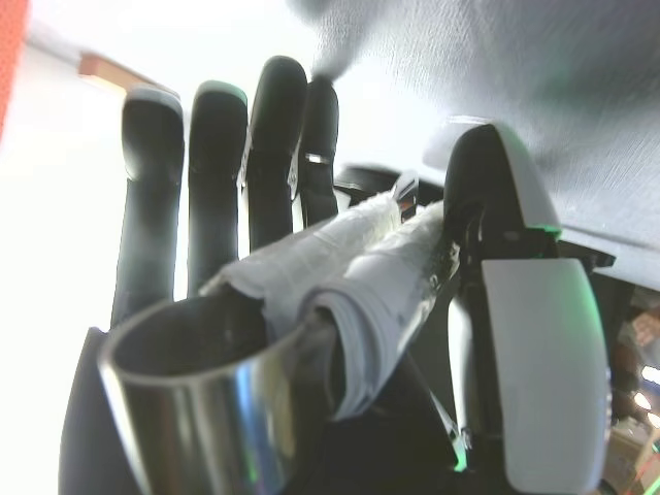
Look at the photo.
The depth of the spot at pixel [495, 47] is 8.2 centimetres.
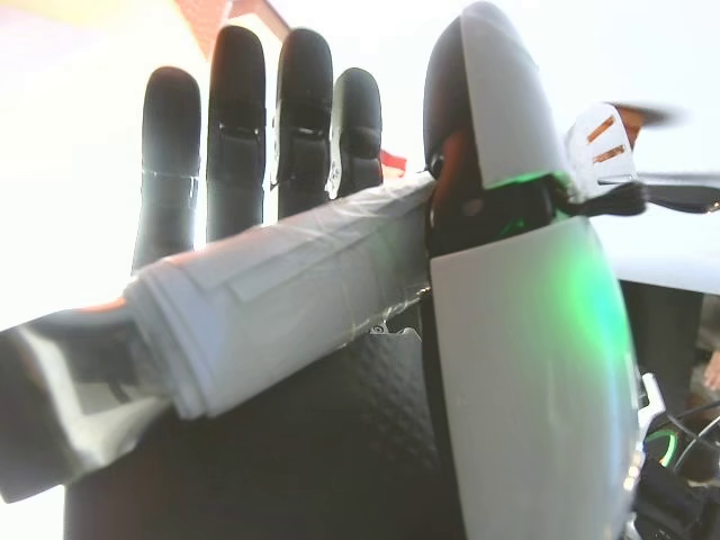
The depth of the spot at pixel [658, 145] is 27.4 centimetres.
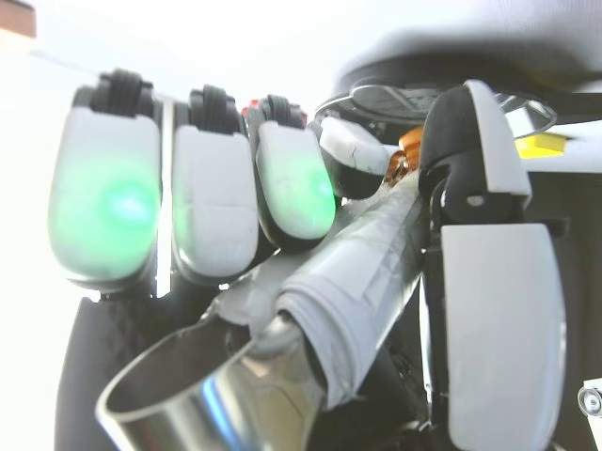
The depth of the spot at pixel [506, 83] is 15.2 centimetres.
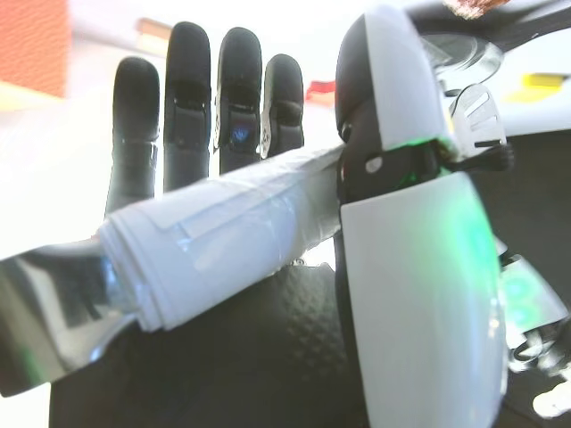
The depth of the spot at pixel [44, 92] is 18.3 centimetres.
